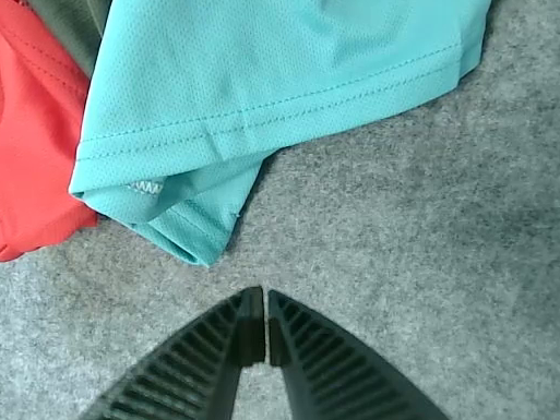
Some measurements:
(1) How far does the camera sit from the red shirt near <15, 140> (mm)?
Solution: Approximately 205 mm.
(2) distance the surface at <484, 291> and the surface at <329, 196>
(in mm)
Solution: The distance is about 75 mm.
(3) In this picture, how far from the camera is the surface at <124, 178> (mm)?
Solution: 168 mm, roughly.
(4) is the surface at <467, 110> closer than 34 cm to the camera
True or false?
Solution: true
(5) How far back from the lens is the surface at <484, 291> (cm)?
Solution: It's about 19.9 cm away.
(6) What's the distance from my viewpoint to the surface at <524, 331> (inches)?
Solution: About 7.7 in from the camera.
